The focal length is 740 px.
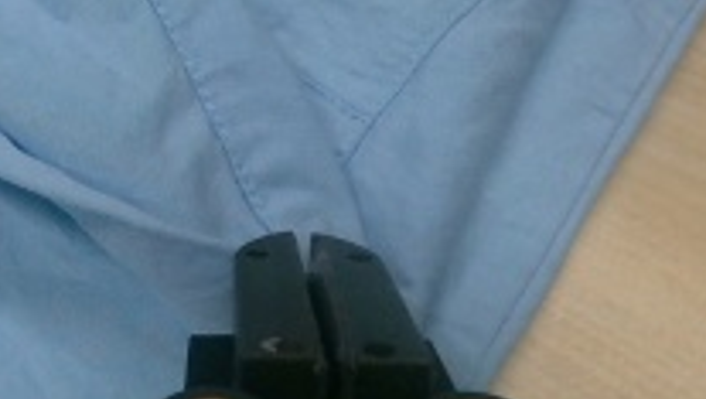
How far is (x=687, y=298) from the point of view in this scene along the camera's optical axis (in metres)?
0.12

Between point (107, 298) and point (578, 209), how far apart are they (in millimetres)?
68

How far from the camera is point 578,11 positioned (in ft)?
0.49

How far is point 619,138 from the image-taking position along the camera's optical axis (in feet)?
0.40

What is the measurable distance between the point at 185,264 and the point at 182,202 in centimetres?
1.3

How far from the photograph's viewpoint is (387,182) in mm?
118

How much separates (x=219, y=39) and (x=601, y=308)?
78mm

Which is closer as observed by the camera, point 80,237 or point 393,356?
point 393,356

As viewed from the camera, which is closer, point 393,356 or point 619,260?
point 393,356

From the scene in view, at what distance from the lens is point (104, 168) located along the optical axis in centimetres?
11.5

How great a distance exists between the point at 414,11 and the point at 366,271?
6.9 centimetres

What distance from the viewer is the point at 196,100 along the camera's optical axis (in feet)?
0.41

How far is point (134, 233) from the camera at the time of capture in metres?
0.10

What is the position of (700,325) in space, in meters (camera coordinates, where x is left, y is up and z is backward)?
(-0.052, -0.019, -0.121)

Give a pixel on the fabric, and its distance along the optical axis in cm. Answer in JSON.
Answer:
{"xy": [257, 192], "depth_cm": 11.3}

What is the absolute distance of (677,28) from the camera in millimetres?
142

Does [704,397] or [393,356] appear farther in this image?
[704,397]

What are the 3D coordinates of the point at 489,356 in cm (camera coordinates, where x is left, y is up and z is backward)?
(-1.7, -2.0, -9.9)
